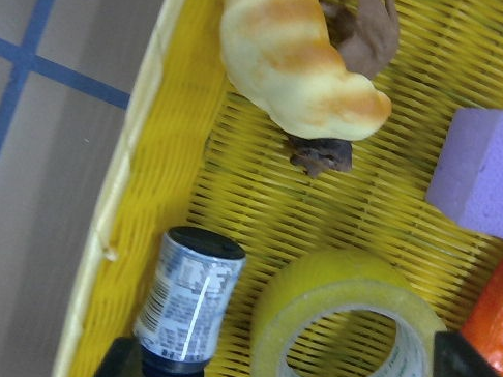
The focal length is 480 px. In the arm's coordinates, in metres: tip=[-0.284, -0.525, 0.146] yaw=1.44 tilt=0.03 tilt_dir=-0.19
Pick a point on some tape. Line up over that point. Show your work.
Tape: at (325, 284)
Spot straight below the gripper: (269, 237)
Gap right in the image ≈ 0.028 m
Gap up in the image ≈ -0.012 m
Image right, in the arm's axes = (cos(yaw), sin(yaw)) = (cos(1.44), sin(1.44)) = (0.130, 0.991)
Image up, in the arm's axes = (-sin(yaw), cos(yaw)) = (-0.991, 0.130)
Move = gap right · image right + gap up · image up = 0.028 · (0.130, 0.991) + (-0.012) · (-0.991, 0.130) = (0.016, 0.026) m
Goal = tip + move = (-0.284, -0.525) + (0.016, 0.026) = (-0.268, -0.499) m
Distance to move = √(0.016² + 0.026²) = 0.031 m
Lined up already (within 0.02 m)? 0.031 ≥ 0.02, so no
